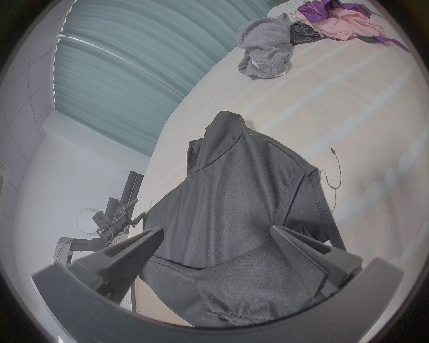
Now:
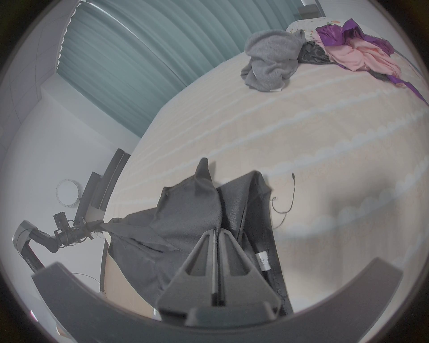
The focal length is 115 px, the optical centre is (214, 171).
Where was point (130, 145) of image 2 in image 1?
[142, 165]
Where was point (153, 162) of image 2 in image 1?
[170, 175]
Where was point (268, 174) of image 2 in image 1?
[305, 155]
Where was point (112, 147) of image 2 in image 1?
[124, 171]
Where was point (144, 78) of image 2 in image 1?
[142, 99]
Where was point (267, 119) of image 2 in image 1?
[284, 102]
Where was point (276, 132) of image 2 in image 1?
[298, 112]
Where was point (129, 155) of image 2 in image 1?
[142, 174]
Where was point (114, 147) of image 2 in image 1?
[126, 170]
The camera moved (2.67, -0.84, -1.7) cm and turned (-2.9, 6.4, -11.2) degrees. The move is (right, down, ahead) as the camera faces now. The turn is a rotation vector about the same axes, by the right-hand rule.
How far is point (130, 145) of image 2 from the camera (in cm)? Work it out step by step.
Same point in image 1: (142, 165)
Lens distortion: too large to triangulate
Depth by eye ≈ 215.0 cm
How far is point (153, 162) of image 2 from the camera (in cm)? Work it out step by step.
Same point in image 1: (170, 175)
Lens distortion: too large to triangulate
Depth by eye ≈ 41.1 cm
